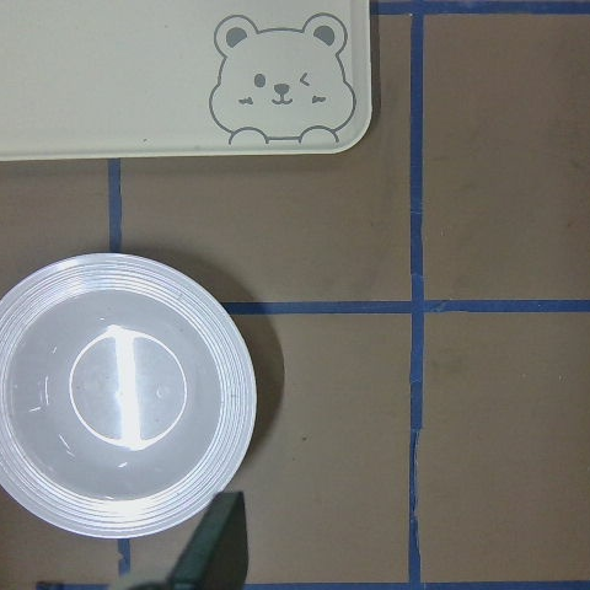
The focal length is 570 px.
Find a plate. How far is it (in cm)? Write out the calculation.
Pixel: (118, 387)
Edges: (116, 255), (116, 537)
Apparent size = 537 - 255 = 282 px
Physical size ≈ 22.5 cm
Distance from the camera = focal length · physical size / apparent size = 570 · 22.5 / 282 = 45.5 cm
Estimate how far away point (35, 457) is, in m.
0.454
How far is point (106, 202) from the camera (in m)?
0.465
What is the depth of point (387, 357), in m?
0.475
